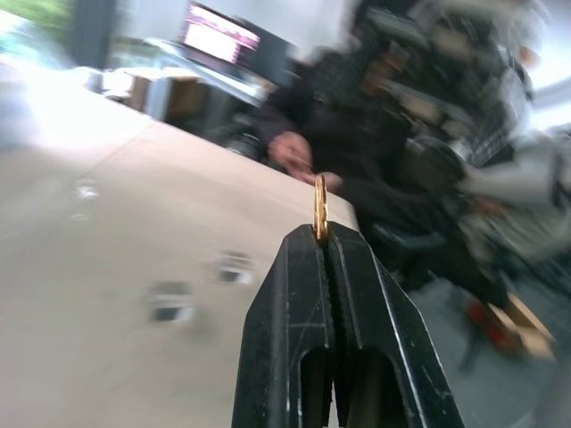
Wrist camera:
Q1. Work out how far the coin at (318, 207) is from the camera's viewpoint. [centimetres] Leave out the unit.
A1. 10.0

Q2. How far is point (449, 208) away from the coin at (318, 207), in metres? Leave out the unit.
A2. 0.830

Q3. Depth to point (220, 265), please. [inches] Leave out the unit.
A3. 13.9

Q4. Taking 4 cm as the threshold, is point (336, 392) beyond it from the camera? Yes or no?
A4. yes

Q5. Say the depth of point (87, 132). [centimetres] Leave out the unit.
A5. 48.5

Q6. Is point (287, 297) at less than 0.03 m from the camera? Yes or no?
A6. no

